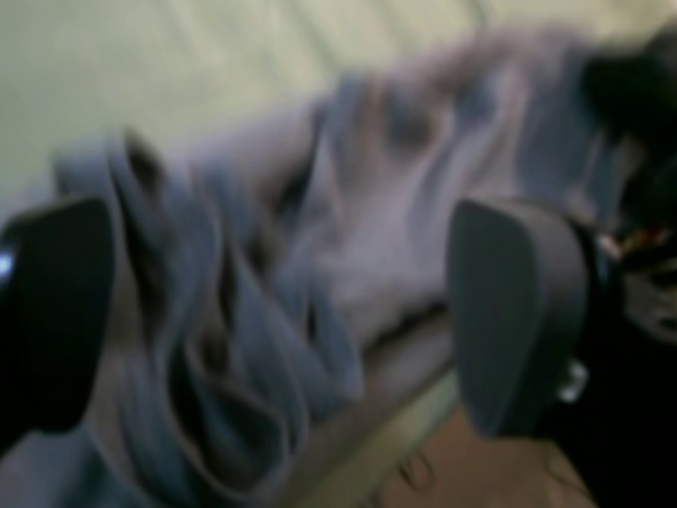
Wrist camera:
**Question:** How far back from the lens is the bunched grey cotton t-shirt located at (276, 284)? Use cm.
**Answer:** 20.0

**Question:** What's the depth to the spot at (204, 367)? Use cm.
**Answer:** 17.8

**Question:** What depth would a depth sensor at the camera report for the spot at (82, 179)? Use cm.
**Answer:** 18.6

**Question:** what is the distance from camera to the spot at (401, 165) minus the distance to the spot at (22, 132)
Use cm.
**Answer:** 5.7

**Question:** Between the spot at (559, 328) and the spot at (371, 499), what's closest to the camera?
**Answer:** spot at (559, 328)

**Question:** I'm wondering how far the spot at (371, 499) is from the bunched grey cotton t-shirt located at (276, 284). Use cm.
**Answer:** 8.5

**Question:** Any idea how far the spot at (82, 179) is from the spot at (487, 94)? Use cm.
**Answer:** 18.3

